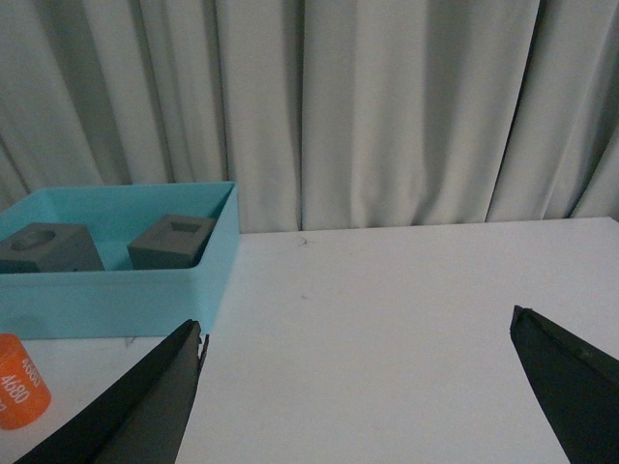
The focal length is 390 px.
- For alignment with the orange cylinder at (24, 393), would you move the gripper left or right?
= left
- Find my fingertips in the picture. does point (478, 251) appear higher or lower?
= higher
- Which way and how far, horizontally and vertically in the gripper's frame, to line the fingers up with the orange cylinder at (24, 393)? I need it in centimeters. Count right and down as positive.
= [-27.0, 23.0]
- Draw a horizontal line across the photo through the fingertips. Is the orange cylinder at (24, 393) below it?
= yes
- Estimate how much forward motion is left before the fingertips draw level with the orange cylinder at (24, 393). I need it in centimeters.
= 15.4
